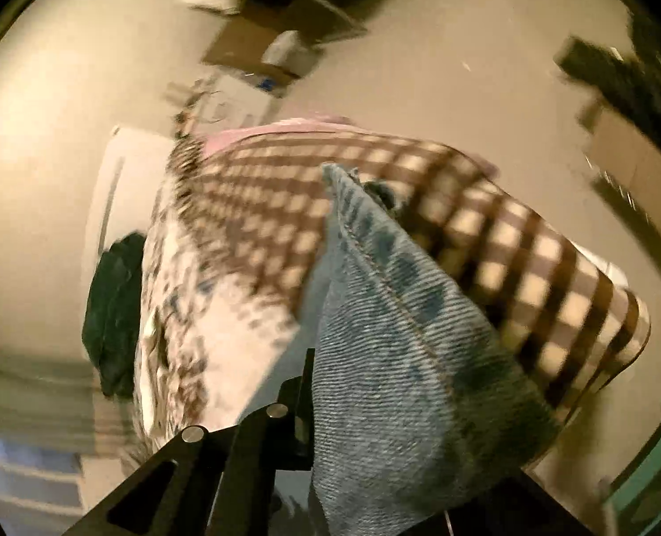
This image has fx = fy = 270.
Q1. Find the distance between the surface at (271, 69) and the pants @ (396, 341). (in m)
A1. 1.75

Q2. Tell me the distance from the camera to the surface at (117, 394). (in m)
A2. 1.03

Q3. What depth does the camera see the surface at (368, 382) at? (in m)
A3. 0.07

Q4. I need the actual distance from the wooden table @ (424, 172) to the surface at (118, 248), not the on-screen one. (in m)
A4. Not found.

